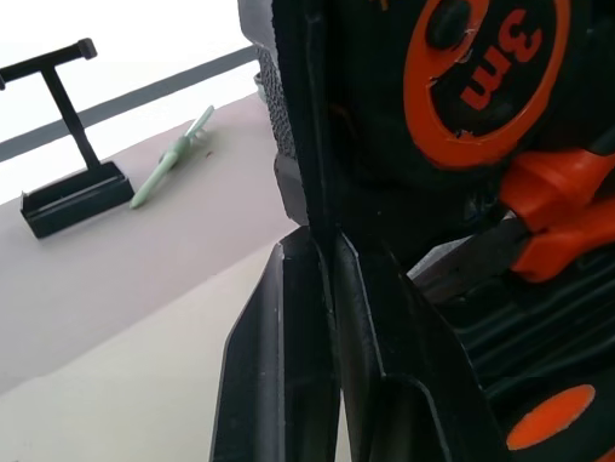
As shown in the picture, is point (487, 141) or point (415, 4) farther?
point (487, 141)

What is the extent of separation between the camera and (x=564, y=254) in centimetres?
13.5

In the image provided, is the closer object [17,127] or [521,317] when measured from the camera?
[521,317]

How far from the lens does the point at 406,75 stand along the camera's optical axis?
84mm

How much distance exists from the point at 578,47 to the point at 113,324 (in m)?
0.256

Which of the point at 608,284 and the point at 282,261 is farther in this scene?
the point at 608,284

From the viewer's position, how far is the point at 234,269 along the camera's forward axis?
0.948 ft

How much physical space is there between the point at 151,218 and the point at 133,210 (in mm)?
38

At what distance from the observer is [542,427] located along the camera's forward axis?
5.08 inches

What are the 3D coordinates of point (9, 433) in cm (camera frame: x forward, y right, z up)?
(21.3, -13.7, -9.3)

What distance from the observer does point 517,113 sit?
104 millimetres

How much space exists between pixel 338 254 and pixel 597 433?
0.321 ft

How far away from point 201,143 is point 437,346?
49.4cm

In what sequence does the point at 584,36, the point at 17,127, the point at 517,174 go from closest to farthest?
the point at 584,36 < the point at 517,174 < the point at 17,127

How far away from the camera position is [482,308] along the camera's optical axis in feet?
0.460

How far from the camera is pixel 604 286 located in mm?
144

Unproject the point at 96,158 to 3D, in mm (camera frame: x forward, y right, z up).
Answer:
(496, -224, 77)

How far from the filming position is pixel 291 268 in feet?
0.261

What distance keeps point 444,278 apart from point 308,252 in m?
0.059

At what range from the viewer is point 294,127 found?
0.079 m

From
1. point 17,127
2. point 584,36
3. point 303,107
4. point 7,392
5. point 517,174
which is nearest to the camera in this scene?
point 303,107

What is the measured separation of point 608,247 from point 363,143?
0.322ft

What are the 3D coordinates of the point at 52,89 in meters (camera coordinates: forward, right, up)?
(0.454, -0.250, 0.139)
